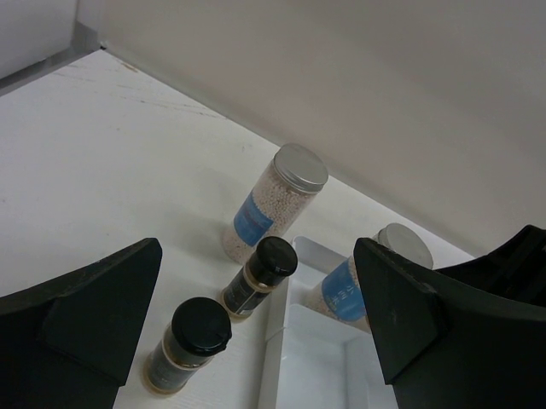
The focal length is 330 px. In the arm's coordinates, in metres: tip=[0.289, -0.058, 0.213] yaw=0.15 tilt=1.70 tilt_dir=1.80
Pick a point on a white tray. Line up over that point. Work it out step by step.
White tray: at (321, 364)
Going straight down, the gripper lands at: (182, 340)
Error right in the picture ≈ 0.178 m
Error up in the picture ≈ 0.055 m, after correcting for the viewing angle (in raw pixels, the point is below the landing spot)
Picture right, in the arm's axes = (cos(yaw), sin(yaw)) = (cos(0.15), sin(0.15)) = (0.989, 0.149)
Picture up, in the arm's axes = (-sin(yaw), cos(yaw)) = (-0.149, 0.989)
Move = error right × picture right + error up × picture up = 0.178 × (0.989, 0.149) + 0.055 × (-0.149, 0.989) = (0.168, 0.081) m
Goal = tip + move = (0.289, -0.058) + (0.168, 0.081) = (0.457, 0.023) m
Length of the move = √(0.168² + 0.081²) = 0.187 m
Lined up before the move (within 0.02 m)? 0.187 ≥ 0.02, so no
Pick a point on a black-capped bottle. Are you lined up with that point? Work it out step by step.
Black-capped bottle: at (274, 260)
Going straight down, the gripper lands at: (182, 340)
Error right in the picture ≈ 0.064 m
Error up in the picture ≈ 0.084 m
Picture right, in the arm's axes = (cos(yaw), sin(yaw)) = (cos(0.15), sin(0.15)) = (0.989, 0.149)
Picture up, in the arm's axes = (-sin(yaw), cos(yaw)) = (-0.149, 0.989)
Move = error right × picture right + error up × picture up = 0.064 × (0.989, 0.149) + 0.084 × (-0.149, 0.989) = (0.051, 0.093) m
Goal = tip + move = (0.289, -0.058) + (0.051, 0.093) = (0.340, 0.035) m
Length of the move = √(0.051² + 0.093²) = 0.106 m
Lined up (within 0.02 m)? 0.106 ≥ 0.02, so no
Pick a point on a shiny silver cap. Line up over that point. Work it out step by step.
Shiny silver cap: at (296, 164)
Going straight down, the gripper lands at: (182, 340)
Error right in the picture ≈ 0.063 m
Error up in the picture ≈ 0.168 m
Picture right, in the arm's axes = (cos(yaw), sin(yaw)) = (cos(0.15), sin(0.15)) = (0.989, 0.149)
Picture up, in the arm's axes = (-sin(yaw), cos(yaw)) = (-0.149, 0.989)
Move = error right × picture right + error up × picture up = 0.063 × (0.989, 0.149) + 0.168 × (-0.149, 0.989) = (0.037, 0.176) m
Goal = tip + move = (0.289, -0.058) + (0.037, 0.176) = (0.326, 0.118) m
Length of the move = √(0.037² + 0.176²) = 0.180 m
Lined up before the move (within 0.02 m)? 0.180 ≥ 0.02, so no
